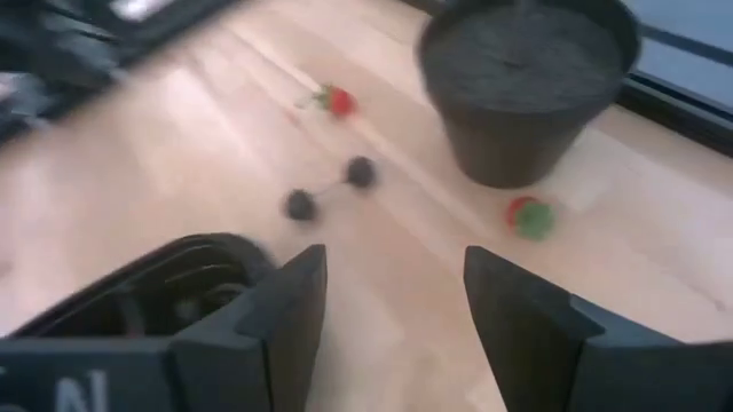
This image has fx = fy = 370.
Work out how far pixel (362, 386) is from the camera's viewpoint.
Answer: 22.9 cm
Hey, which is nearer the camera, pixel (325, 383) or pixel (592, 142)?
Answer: Pixel (325, 383)
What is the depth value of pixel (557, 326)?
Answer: 6.2 cm
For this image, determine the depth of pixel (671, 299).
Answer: 21.7 cm
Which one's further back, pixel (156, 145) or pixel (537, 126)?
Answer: Pixel (156, 145)
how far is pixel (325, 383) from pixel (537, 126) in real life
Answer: 19.7 cm
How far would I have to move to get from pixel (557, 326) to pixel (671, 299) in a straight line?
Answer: 21.6 cm
